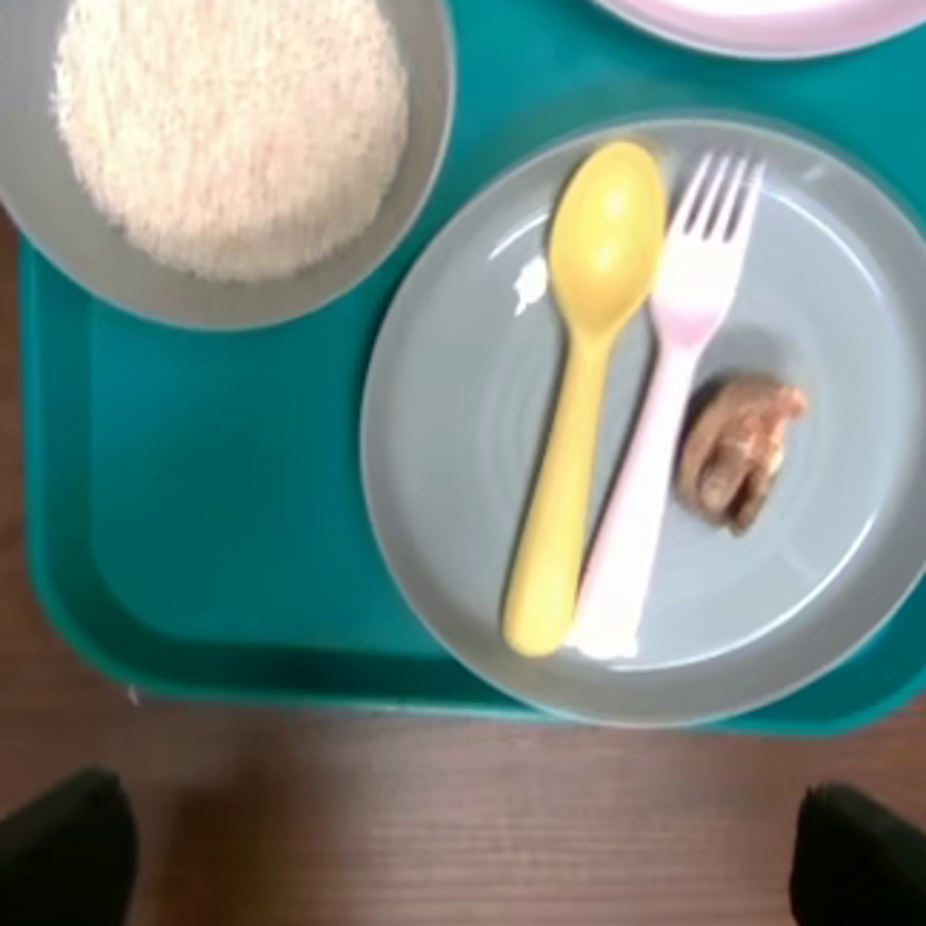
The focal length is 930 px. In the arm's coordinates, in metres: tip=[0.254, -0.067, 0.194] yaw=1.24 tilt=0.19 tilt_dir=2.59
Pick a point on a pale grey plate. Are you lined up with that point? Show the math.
Pale grey plate: pixel (770, 601)
Spot straight below the gripper: (436, 425)
Gap right in the picture ≈ 0.112 m
Gap up in the picture ≈ -0.060 m
Picture right, in the arm's axes = (cos(yaw), sin(yaw)) = (cos(1.24), sin(1.24)) = (0.325, 0.946)
Picture up, in the arm's axes = (-sin(yaw), cos(yaw)) = (-0.946, 0.325)
Move = gap right * picture right + gap up * picture up = 0.112 * (0.325, 0.946) + (-0.060) * (-0.946, 0.325) = (0.093, 0.086) m
Target = tip + move = (0.254, -0.067) + (0.093, 0.086) = (0.347, 0.019) m
Length of the move = sqrt(0.093^2 + 0.086^2) = 0.127 m
Lined up (within 0.02 m)? 0.127 >= 0.02, so no
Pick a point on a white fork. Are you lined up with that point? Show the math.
White fork: pixel (713, 218)
Spot straight below the gripper: (436, 425)
Gap right in the picture ≈ 0.082 m
Gap up in the picture ≈ 0.063 m
Picture right, in the arm's axes = (cos(yaw), sin(yaw)) = (cos(1.24), sin(1.24)) = (0.325, 0.946)
Picture up, in the arm's axes = (-sin(yaw), cos(yaw)) = (-0.946, 0.325)
Move = gap right * picture right + gap up * picture up = 0.082 * (0.325, 0.946) + 0.063 * (-0.946, 0.325) = (-0.033, 0.098) m
Target = tip + move = (0.254, -0.067) + (-0.033, 0.098) = (0.221, 0.031) m
Length of the move = sqrt((-0.033)^2 + 0.098^2) = 0.103 m
Lined up (within 0.02 m)? 0.103 >= 0.02, so no
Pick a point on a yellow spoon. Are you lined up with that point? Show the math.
Yellow spoon: pixel (613, 212)
Spot straight below the gripper: (436, 425)
Gap right in the picture ≈ 0.050 m
Gap up in the picture ≈ 0.064 m
Picture right, in the arm's axes = (cos(yaw), sin(yaw)) = (cos(1.24), sin(1.24)) = (0.325, 0.946)
Picture up, in the arm's axes = (-sin(yaw), cos(yaw)) = (-0.946, 0.325)
Move = gap right * picture right + gap up * picture up = 0.050 * (0.325, 0.946) + 0.064 * (-0.946, 0.325) = (-0.044, 0.068) m
Target = tip + move = (0.254, -0.067) + (-0.044, 0.068) = (0.210, 0.001) m
Length of the move = sqrt((-0.044)^2 + 0.068^2) = 0.081 m
Lined up (within 0.02 m)? 0.081 >= 0.02, so no
